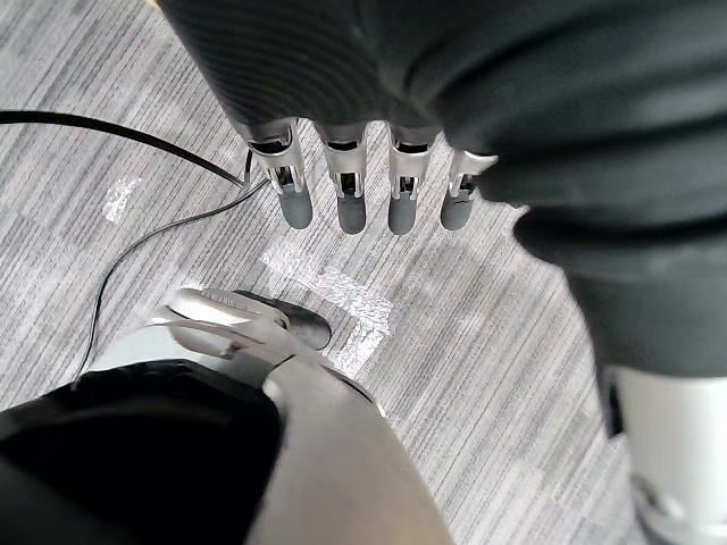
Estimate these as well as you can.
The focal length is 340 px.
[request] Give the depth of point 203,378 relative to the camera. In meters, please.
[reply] 0.146
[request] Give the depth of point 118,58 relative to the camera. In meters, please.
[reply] 0.517
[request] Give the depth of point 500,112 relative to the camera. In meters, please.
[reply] 0.050
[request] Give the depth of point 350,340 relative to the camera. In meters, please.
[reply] 0.587
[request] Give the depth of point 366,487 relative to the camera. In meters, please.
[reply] 0.107
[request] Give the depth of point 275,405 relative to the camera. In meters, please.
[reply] 0.136
